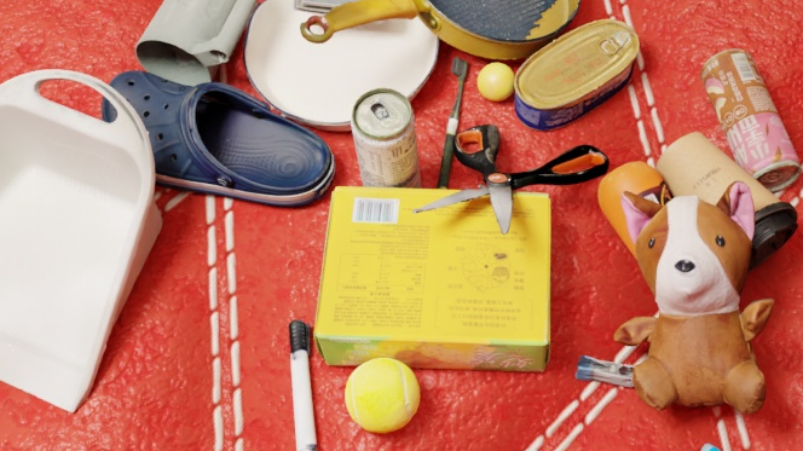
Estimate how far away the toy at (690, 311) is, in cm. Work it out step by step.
Edges: (740, 182), (740, 413)
True size across the view ~ 20.2 cm
Size in pixels = 413 - 182 = 231 px
Focal length ~ 1110 px
Depth = focal length * true size / size in pixels = 1110 * 20.2 / 231 = 97.1 cm
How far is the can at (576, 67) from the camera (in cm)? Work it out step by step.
Edges: (516, 112), (635, 32)
True size across the view ~ 15.1 cm
Size in pixels = sqrt((635 - 516)**2 + (112 - 32)**2) = 143 px
Depth = focal length * true size / size in pixels = 1110 * 15.1 / 143 = 117.2 cm
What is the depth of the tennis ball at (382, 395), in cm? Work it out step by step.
Edges: (382, 357), (382, 433)
True size across the view ~ 6.7 cm
Size in pixels = 433 - 357 = 76 px
Depth = focal length * true size / size in pixels = 1110 * 6.7 / 76 = 97.9 cm
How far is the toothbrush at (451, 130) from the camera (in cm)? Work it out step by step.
Edges: (461, 59), (443, 188)
True size across the view ~ 13.5 cm
Size in pixels = sqrt((461 - 443)**2 + (188 - 59)**2) = 130 px
Depth = focal length * true size / size in pixels = 1110 * 13.5 / 130 = 115.3 cm
